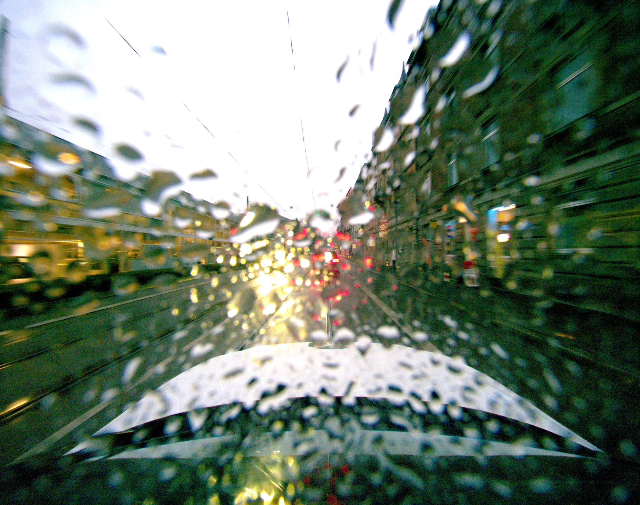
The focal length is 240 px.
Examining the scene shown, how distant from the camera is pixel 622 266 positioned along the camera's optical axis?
5.45 m

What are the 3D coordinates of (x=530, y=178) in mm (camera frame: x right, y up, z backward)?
(6827, 2367, -7950)

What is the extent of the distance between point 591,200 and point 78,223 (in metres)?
20.8

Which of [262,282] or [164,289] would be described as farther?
[262,282]

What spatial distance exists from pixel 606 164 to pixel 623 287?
2.88 meters

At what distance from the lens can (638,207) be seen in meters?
5.17

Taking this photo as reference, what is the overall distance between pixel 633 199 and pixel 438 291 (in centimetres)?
501

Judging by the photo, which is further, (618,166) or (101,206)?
(101,206)

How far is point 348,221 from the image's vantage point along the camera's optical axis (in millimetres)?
18197

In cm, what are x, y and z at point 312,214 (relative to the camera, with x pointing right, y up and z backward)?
(-88, 274, -1812)

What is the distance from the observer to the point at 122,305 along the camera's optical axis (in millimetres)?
6963

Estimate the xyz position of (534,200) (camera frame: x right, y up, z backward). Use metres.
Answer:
(6.76, 1.61, -7.70)

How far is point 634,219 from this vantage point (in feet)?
17.1

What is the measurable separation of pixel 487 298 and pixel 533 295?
5.21ft

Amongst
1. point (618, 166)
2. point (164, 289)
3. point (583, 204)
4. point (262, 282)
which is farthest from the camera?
point (262, 282)

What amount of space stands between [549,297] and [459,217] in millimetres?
4561

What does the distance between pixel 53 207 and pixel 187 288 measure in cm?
839

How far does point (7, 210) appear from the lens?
972cm

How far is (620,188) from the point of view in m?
5.44

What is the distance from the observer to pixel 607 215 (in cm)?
570

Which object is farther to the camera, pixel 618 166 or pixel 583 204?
pixel 583 204

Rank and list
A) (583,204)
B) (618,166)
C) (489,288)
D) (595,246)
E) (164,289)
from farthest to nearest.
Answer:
(164,289) > (489,288) > (583,204) > (595,246) > (618,166)

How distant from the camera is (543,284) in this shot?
737 cm
